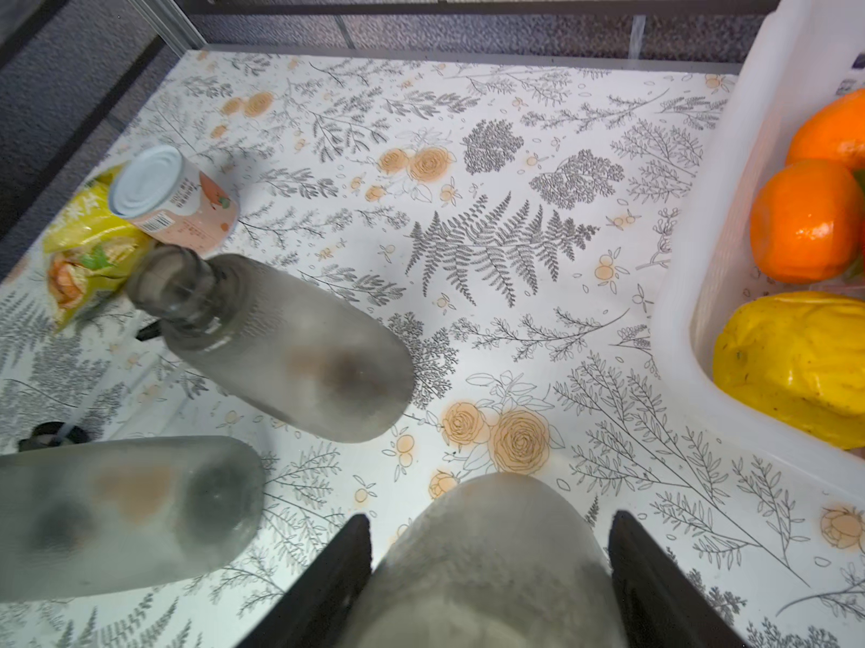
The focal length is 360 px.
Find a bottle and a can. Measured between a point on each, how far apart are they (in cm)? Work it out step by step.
Bottle: at (292, 349), depth ≈ 16.8 cm
Can: at (162, 196), depth ≈ 30.8 cm
Gap across the image ≈ 21.7 cm
Depth gap = 30.8 - 16.8 = 14.0 cm
Total distance = √(gap across the image² + depth gap²) = √(21.7² + 14.0²) = 25.8 cm
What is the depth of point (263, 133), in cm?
41.4
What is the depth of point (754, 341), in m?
0.173
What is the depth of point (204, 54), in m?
0.506
